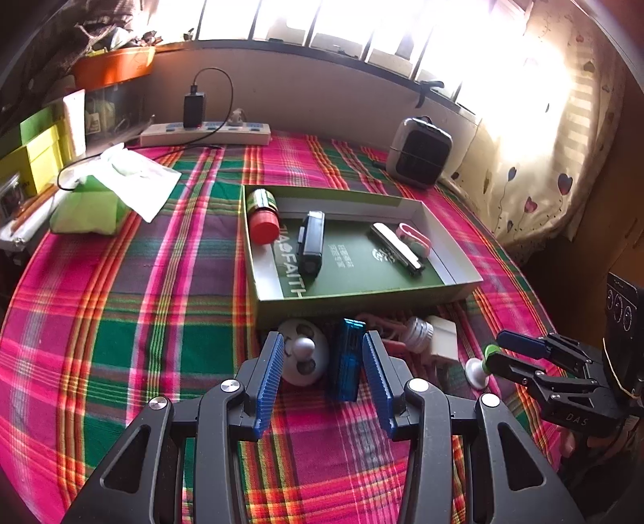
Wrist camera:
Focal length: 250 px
### What's the camera depth reading for the box at (x=362, y=296)?
roughly 17.4 cm

### How far off is the white disc at (x=301, y=354) from whoever took this picture?
roughly 14.7 cm

### How far apart, point to point, are the box at (x=362, y=296) and the blue stick at (x=347, y=358)?
roughly 4.7 cm

### Could you estimate how far the blue stick at (x=347, y=358) is from the camera?
roughly 14.7 cm

### Is the point at (x=198, y=401) in front of the point at (x=268, y=473), as seen from the camera?
yes

### How much distance separates the camera from the point at (x=467, y=350)?
roughly 21.1 cm

### quick check: the point at (x=336, y=443) or the point at (x=281, y=117) closer to cam?
the point at (x=336, y=443)

